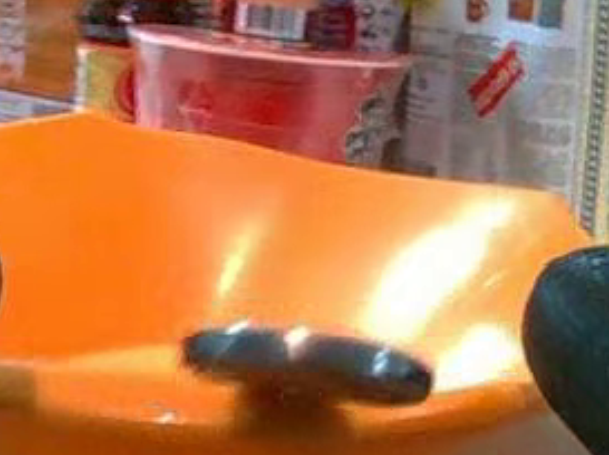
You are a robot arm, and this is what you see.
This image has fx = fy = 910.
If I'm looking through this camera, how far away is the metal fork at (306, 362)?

About 9.0 cm

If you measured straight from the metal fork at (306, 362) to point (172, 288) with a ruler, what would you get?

About 17.3 cm

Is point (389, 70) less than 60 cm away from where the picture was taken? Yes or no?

Yes

